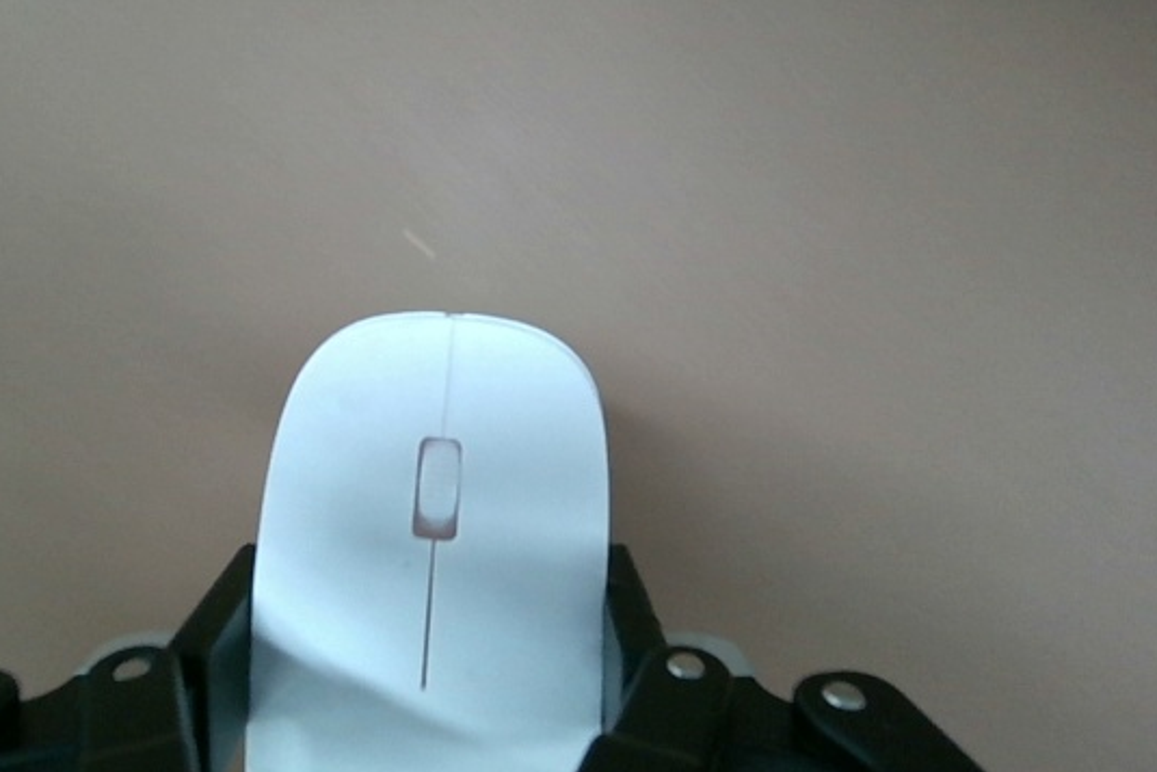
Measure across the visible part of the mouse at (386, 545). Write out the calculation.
Physical size ≈ 5.7 cm
Opposite edges: (258, 541), (606, 553)
Size in the image = √((606 - 258)² + (553 - 541)²) = 348 px
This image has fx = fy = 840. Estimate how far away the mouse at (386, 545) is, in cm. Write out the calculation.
Depth = focal length · physical size / size in the image = 840 · 5.7 / 348 = 13.8 cm
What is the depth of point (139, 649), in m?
0.117
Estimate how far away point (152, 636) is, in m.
0.294
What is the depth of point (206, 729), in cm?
12.0
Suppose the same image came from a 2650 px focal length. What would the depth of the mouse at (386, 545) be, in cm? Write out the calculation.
Depth = focal length · physical size / size in the image = 2650 · 5.7 / 348 = 43.4 cm
